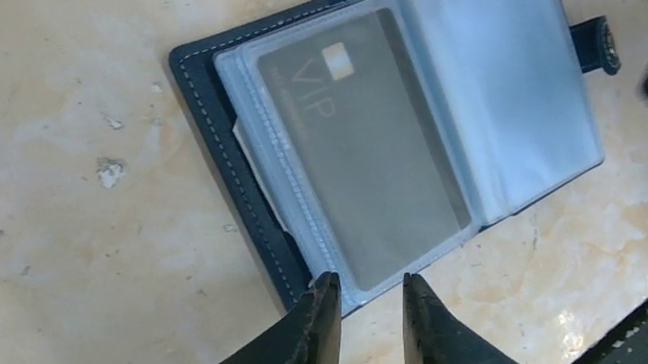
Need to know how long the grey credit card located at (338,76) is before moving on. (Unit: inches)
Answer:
3.3 in.
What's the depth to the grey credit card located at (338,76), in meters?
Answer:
0.172 m.
